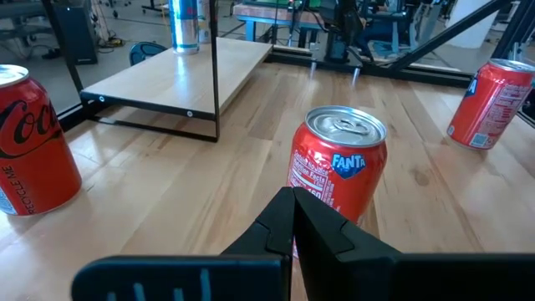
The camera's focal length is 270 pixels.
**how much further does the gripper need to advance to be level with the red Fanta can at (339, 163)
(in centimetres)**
6 cm

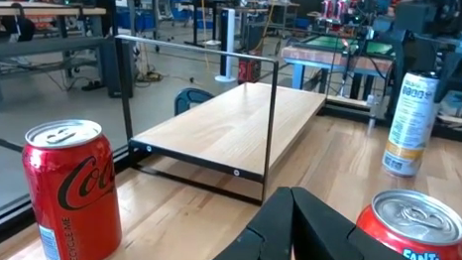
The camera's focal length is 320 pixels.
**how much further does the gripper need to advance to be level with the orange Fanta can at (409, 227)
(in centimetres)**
6 cm

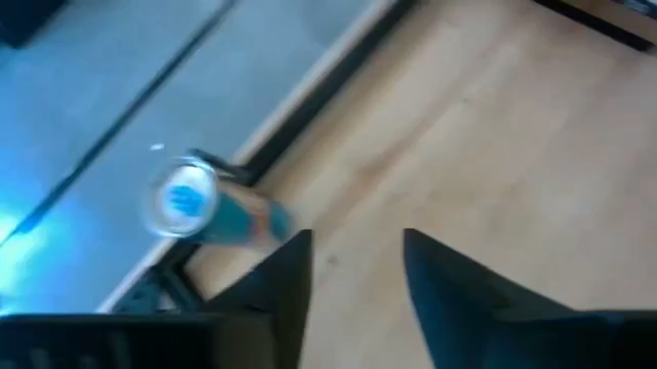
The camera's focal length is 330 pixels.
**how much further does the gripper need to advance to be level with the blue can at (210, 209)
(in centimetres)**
9 cm

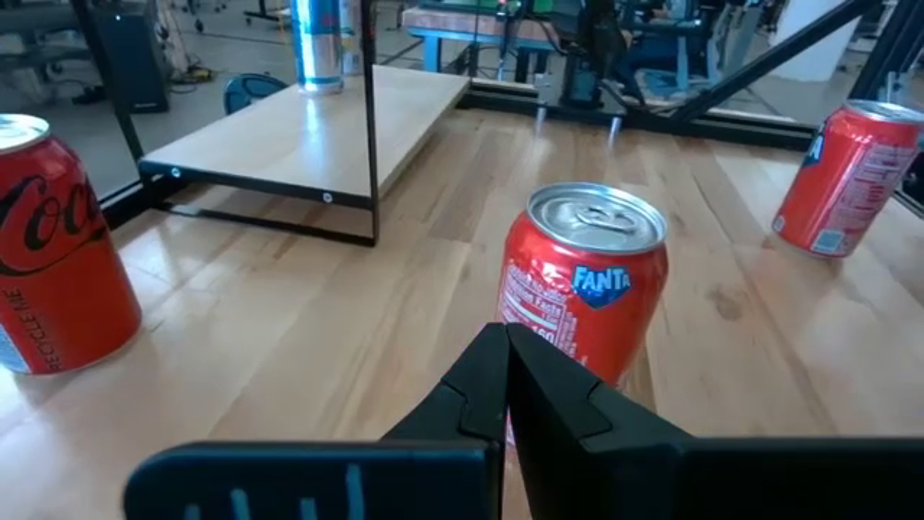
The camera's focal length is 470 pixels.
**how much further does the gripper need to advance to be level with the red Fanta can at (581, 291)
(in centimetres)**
6 cm

